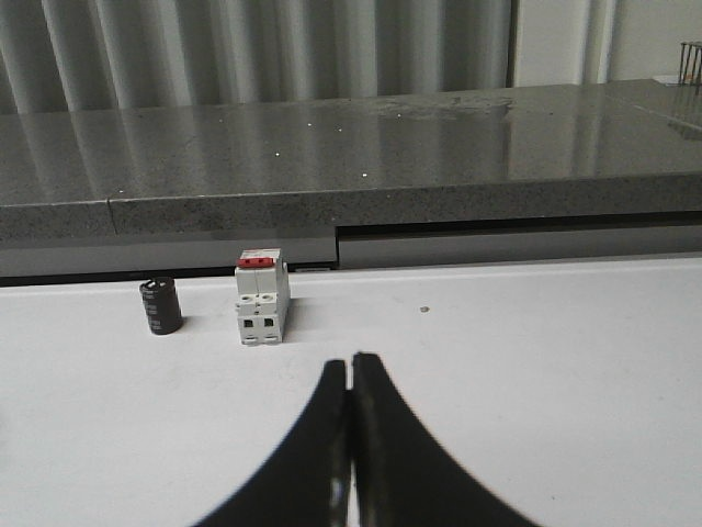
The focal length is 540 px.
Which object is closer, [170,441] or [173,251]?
[170,441]

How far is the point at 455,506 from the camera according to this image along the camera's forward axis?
6.3cm

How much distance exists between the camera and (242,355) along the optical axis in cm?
46.4

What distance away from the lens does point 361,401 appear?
9.2cm

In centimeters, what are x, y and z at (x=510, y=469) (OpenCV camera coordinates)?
(10.0, 13.4, 33.5)

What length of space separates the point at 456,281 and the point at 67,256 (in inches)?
17.26

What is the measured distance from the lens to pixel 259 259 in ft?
1.529

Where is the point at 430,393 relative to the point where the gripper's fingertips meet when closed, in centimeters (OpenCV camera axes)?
(5.9, 7.4, 28.6)

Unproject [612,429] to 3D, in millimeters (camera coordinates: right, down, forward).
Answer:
(175, 118, 360)

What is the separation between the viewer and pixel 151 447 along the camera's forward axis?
37.2cm

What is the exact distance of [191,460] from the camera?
358 mm

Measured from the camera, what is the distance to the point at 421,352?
1.479 ft

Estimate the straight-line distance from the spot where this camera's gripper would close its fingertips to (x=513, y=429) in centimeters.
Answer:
28.5

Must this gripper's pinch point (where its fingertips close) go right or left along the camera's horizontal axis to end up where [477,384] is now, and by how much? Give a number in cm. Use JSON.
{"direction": "right", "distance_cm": 9.5}

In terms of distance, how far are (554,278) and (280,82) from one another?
0.685 m

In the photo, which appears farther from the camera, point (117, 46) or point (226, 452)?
point (117, 46)

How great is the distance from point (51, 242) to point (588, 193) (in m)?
0.580

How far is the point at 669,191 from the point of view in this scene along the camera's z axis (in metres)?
0.544

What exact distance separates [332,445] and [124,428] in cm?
36.4

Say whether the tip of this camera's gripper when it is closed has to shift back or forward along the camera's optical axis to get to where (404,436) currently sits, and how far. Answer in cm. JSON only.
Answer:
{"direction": "back", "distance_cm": 3.6}

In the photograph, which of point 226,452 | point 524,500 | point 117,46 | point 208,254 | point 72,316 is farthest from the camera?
point 117,46

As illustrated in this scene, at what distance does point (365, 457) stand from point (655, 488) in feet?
1.019

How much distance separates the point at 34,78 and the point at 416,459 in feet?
4.007

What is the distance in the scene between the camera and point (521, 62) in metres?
1.049

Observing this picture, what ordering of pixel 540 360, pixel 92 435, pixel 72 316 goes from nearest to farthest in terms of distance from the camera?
1. pixel 92 435
2. pixel 540 360
3. pixel 72 316

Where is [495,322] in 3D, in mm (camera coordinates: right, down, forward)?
(133, 64, 488)

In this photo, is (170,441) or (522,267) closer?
(170,441)
